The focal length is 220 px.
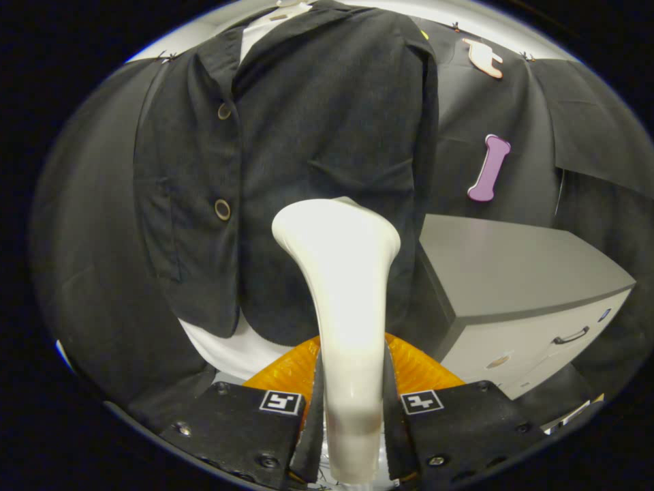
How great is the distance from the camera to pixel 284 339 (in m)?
0.26

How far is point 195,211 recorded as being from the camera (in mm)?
224

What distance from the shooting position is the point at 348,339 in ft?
0.35

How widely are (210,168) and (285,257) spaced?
0.470 feet

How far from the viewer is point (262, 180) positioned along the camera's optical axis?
0.664 feet

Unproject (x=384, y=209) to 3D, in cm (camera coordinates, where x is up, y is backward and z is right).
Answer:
(4.3, -21.6, 5.8)

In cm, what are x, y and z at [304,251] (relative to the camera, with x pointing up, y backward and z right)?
(-0.5, -14.0, -1.5)

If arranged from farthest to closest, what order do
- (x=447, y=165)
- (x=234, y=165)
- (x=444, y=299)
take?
1. (x=447, y=165)
2. (x=234, y=165)
3. (x=444, y=299)

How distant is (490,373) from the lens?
0.618 ft

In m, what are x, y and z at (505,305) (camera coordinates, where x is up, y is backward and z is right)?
(-0.065, -0.147, 0.165)

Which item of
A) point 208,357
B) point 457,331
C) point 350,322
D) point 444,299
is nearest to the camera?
point 350,322

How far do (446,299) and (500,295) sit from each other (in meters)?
0.06

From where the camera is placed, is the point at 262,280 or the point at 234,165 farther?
the point at 262,280

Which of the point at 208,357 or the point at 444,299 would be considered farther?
the point at 208,357

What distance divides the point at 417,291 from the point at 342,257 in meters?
0.17

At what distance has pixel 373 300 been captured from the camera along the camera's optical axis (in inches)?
4.77

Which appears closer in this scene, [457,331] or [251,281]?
[457,331]

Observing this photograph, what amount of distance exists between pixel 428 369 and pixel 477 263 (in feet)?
0.66

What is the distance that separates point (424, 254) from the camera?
261mm

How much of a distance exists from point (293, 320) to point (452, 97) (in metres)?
0.83

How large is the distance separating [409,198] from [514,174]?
76.5 cm

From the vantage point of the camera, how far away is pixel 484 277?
194mm

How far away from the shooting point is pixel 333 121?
186 mm
